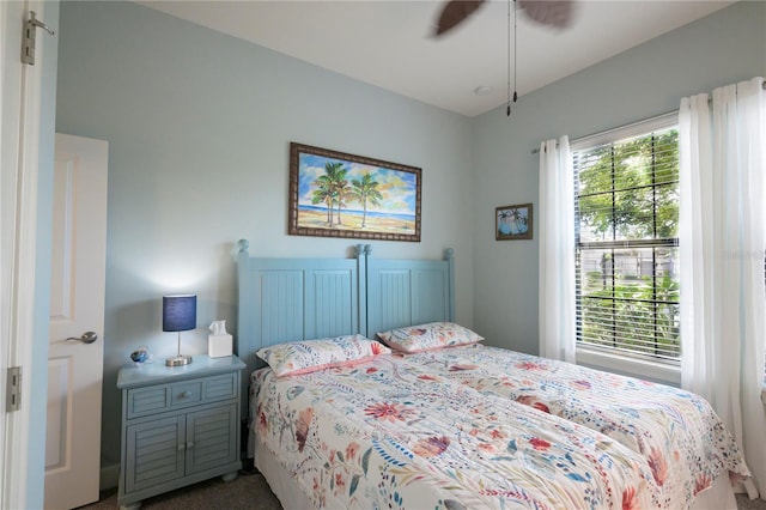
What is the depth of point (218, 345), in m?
2.408
